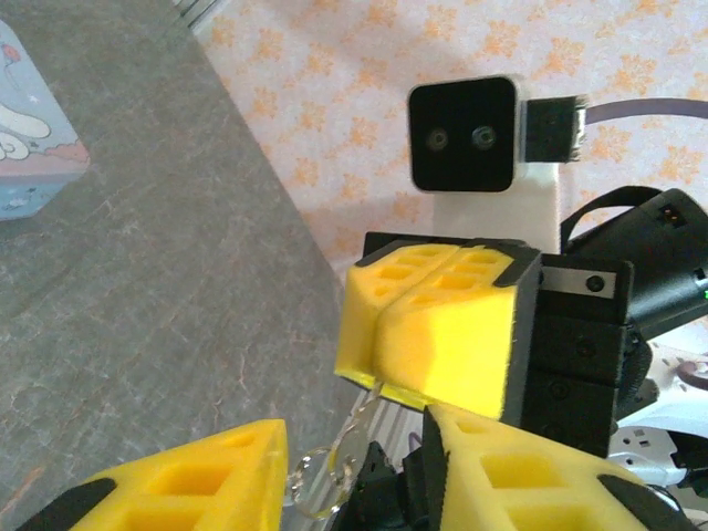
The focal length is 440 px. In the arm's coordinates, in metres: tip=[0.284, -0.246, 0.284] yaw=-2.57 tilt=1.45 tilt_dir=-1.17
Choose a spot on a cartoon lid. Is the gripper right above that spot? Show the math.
Cartoon lid: at (40, 146)
Where the gripper would land: left of the image
Offset right in the image: about -0.101 m (measured in the arm's xy plane; from this camera angle, the point appears right of the landing spot)
Offset up in the image: about 0.228 m
Image right, in the arm's axes = (cos(yaw), sin(yaw)) = (cos(-2.57), sin(-2.57)) = (-0.841, -0.541)
Image up, in the arm's axes = (-sin(yaw), cos(yaw)) = (0.541, -0.841)
Move = offset right * image right + offset up * image up = -0.101 * (-0.841, -0.541) + 0.228 * (0.541, -0.841) = (0.208, -0.137) m
Target = tip + move = (0.284, -0.246) + (0.208, -0.137) = (0.492, -0.383) m
Distance to move = sqrt(0.208^2 + (-0.137)^2) = 0.249 m
Lined up (within 0.02 m)? 0.249 >= 0.02, so no
